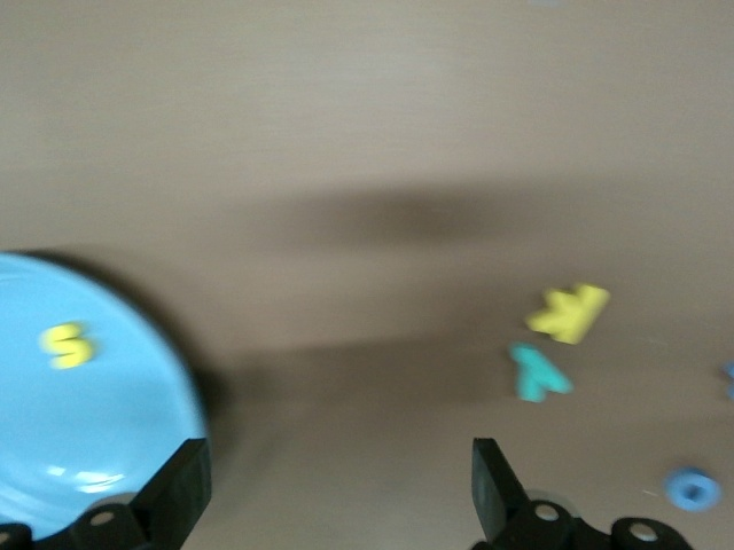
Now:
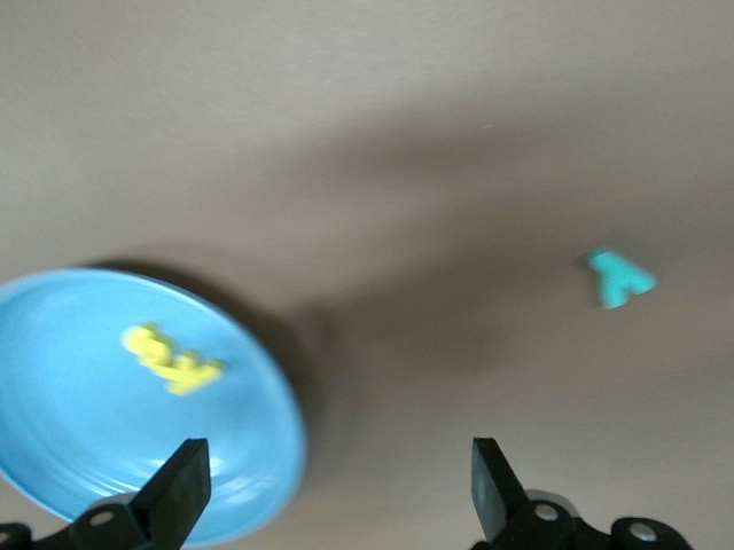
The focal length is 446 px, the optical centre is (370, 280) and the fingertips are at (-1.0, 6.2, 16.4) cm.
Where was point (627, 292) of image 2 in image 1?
[543, 388]
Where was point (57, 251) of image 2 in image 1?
out of view
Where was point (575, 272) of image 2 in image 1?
[498, 358]
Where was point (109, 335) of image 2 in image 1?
[21, 327]
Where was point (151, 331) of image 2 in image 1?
[68, 333]
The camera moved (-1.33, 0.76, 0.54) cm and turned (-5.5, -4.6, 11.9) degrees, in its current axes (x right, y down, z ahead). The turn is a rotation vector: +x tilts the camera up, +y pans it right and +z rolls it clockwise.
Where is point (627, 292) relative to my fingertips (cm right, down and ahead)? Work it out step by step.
Match in image 1: (543, 388)
Lens distortion: small
With the camera's turn undone = (543, 388) rotated by (5.5, 4.6, -11.9) degrees = (597, 305)
Shift in x = 597 − 627 = -30 px
Pixels from centre = 597 − 370 = 227 px
Depth = (focal length × move right − pixels from centre × move ahead) / shift = (446 × (-1.33) − 227 × 0.54) / (-30) = (-593.18 − 122.58) / (-30) = -715.76 / (-30) = 23.9 cm
Right of the camera = (x − centre x) × depth / focal length = (627 − 370) × 23.9 / 446 = 13.8 cm
Down from the camera = (y − centre y) × depth / focal length = (292 − 280) × 23.9 / 446 = 0.6 cm
From the fingertips = (right, down, depth) − fingertips = (13.8, 0.6, 23.9) − (-1.0, 6.2, 16.4) = (14.8, -5.6, 7.5) cm
If I closed now, would that point be between the fingertips? no
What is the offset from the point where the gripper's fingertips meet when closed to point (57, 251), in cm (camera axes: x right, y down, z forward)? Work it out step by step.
Match in image 1: out of view, so can't triangulate
Estimated depth ≈ 23.7 cm
Right of the camera ≈ -16.8 cm
Down from the camera ≈ -1.5 cm
From the fingertips = (right, down, depth) − fingertips = (-16.8, -1.5, 23.7) − (-1.0, 6.2, 16.4) = (-15.8, -7.7, 7.3) cm
If I closed now, would that point be between the fingertips? no
